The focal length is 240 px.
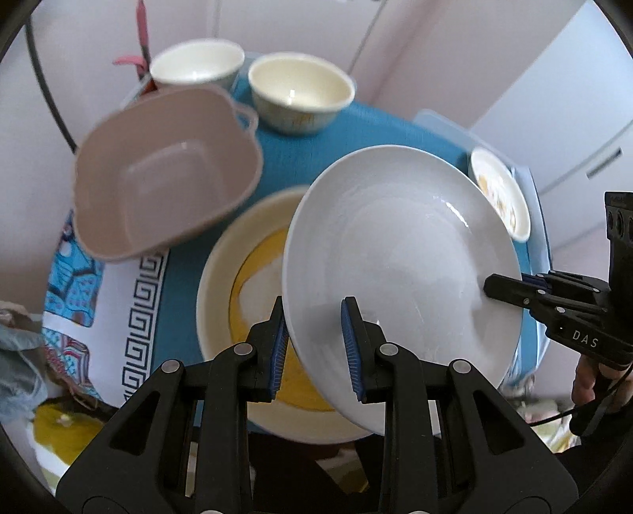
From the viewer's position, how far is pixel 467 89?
464mm

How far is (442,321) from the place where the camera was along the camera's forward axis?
6.36 inches

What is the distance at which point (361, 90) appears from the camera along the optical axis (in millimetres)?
1097

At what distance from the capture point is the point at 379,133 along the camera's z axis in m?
0.36

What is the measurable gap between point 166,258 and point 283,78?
0.28m

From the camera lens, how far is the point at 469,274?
178mm

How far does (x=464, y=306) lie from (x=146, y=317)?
0.28m

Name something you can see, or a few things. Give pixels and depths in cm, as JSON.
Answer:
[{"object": "pink square bowl", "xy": [166, 174], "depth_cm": 23.3}, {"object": "white plate", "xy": [396, 257], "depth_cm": 17.0}, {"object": "yellow-centred plate", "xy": [237, 285], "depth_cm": 21.3}]

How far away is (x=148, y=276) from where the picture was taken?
0.640 ft

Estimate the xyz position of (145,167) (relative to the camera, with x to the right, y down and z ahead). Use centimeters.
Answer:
(-20.0, -9.3, 22.5)

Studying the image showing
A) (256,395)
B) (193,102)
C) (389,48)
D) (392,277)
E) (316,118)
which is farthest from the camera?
(389,48)

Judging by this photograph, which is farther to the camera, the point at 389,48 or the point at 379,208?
the point at 389,48

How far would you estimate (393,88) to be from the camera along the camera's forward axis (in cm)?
92.9

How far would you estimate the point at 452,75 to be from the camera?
522 mm

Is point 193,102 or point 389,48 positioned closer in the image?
point 193,102

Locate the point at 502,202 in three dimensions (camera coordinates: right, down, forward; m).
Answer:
(0.392, -0.093, 0.395)

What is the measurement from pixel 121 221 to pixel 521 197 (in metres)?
0.69

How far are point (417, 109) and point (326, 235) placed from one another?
2.714ft
